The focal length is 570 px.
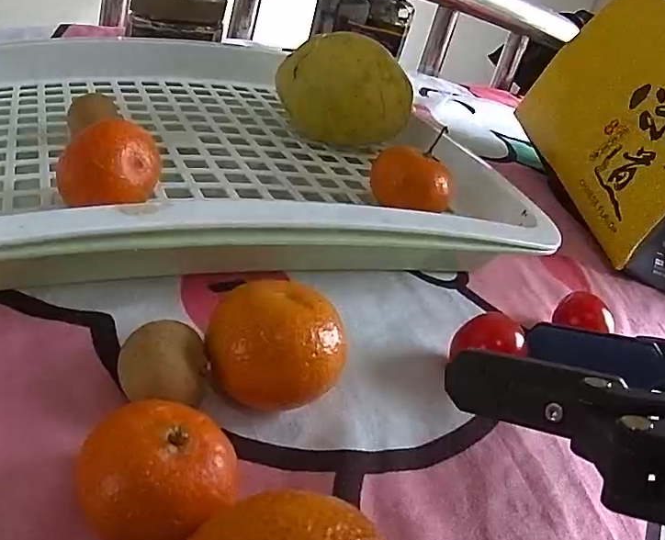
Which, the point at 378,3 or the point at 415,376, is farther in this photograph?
the point at 378,3

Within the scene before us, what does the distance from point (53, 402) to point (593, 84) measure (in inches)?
17.22

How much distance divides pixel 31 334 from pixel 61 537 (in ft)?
0.24

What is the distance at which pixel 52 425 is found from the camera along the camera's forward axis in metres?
0.13

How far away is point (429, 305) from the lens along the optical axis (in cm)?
23.8

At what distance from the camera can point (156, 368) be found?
0.14 metres

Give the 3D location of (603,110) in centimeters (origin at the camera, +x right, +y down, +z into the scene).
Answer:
(20.6, -13.3, 38.8)

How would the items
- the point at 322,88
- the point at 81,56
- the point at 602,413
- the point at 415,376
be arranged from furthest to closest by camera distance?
1. the point at 81,56
2. the point at 322,88
3. the point at 415,376
4. the point at 602,413

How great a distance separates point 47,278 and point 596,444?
0.560 ft

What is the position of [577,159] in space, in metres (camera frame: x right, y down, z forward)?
(0.184, -0.093, 0.398)

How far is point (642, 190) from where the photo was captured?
0.33 metres

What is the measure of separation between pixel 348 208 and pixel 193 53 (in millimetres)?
232

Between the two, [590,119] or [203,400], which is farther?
[590,119]

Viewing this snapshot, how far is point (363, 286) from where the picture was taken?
23.3 cm

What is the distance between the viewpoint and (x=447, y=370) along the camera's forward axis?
0.524 feet

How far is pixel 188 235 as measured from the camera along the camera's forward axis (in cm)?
16.5

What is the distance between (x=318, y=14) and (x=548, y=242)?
0.28m

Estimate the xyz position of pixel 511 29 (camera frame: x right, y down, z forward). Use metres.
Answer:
(0.258, -0.356, 0.735)

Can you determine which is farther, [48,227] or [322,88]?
[322,88]

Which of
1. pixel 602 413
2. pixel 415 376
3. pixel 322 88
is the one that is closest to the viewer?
pixel 602 413

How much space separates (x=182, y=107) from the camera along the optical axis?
0.32 m

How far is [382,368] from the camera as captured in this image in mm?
194

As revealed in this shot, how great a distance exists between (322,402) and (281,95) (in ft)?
0.64
